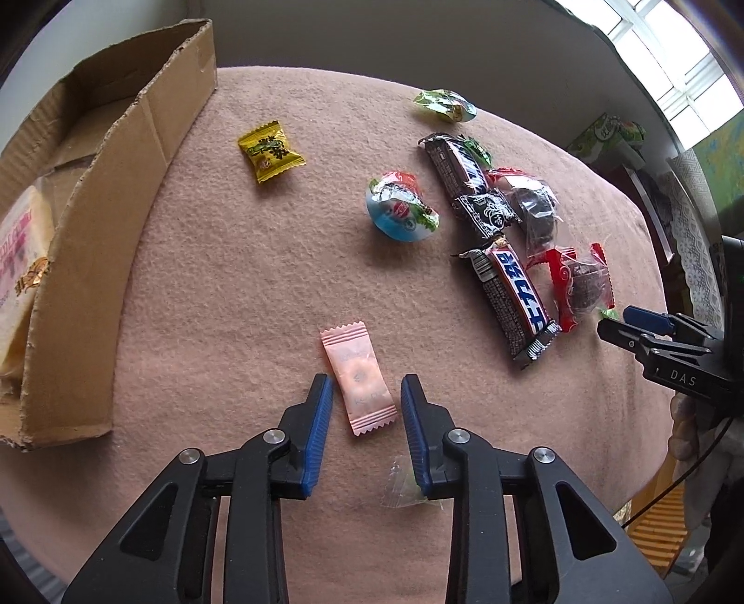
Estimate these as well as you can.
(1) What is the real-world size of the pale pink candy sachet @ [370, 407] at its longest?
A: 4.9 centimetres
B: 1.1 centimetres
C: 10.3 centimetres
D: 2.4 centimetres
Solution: A
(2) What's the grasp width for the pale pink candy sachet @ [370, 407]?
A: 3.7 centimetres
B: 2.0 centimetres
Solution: B
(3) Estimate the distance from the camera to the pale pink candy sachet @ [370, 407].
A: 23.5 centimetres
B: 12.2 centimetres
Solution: B
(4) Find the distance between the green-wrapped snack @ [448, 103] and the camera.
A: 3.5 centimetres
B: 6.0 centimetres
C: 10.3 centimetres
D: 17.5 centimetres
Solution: D
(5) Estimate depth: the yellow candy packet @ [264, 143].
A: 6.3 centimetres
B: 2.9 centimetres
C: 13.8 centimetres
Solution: C
